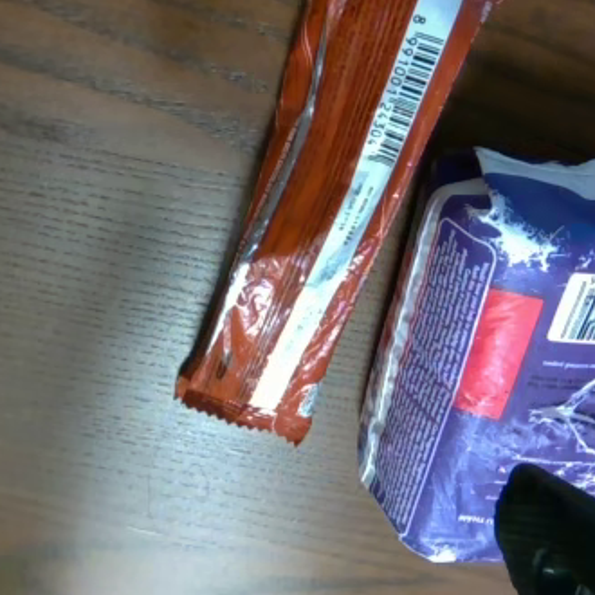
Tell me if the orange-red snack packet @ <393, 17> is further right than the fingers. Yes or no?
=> Yes
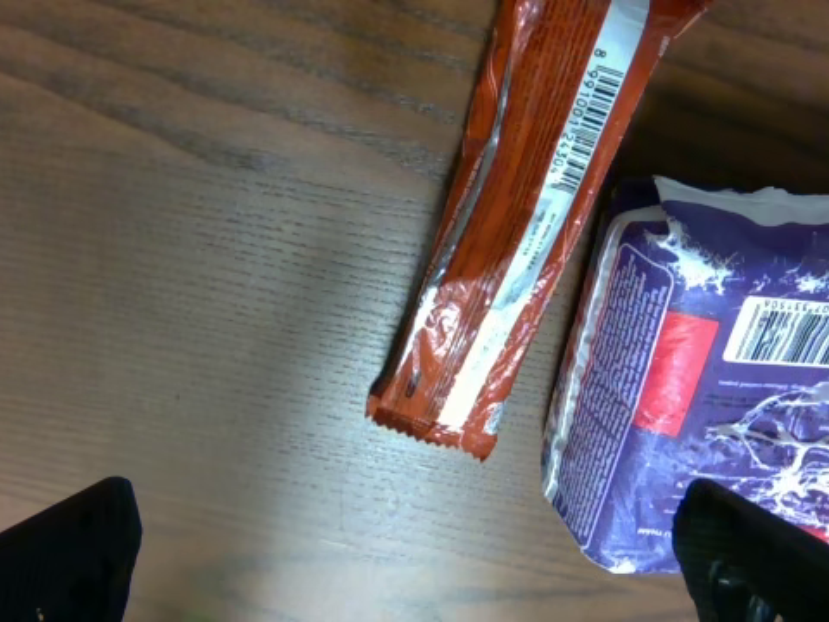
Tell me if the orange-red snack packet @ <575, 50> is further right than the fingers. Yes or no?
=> Yes
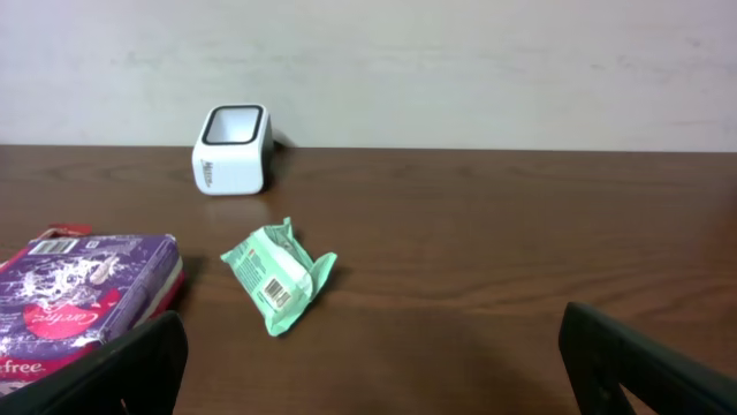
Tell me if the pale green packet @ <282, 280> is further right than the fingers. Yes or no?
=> No
